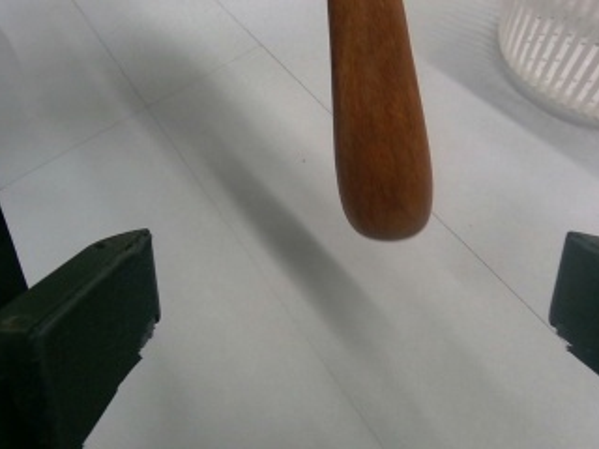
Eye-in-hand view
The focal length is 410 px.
(1) Depth ordering question: the point at (566,395) in front of the point at (143,197) relative to the camera? Answer yes or no.
Solution: Yes.
(2) Estimate the distance that separates the point at (85,214) and the point at (143,197). In cm, please. Just the number.
Solution: 3.5
(3) How far back from the lens is the point at (85,214) in cm? Just the number.
Solution: 24.4
(4) I'm trying to figure out if the point at (313,354) or the point at (85,260) is closer to the camera. Which?
Solution: point at (85,260)
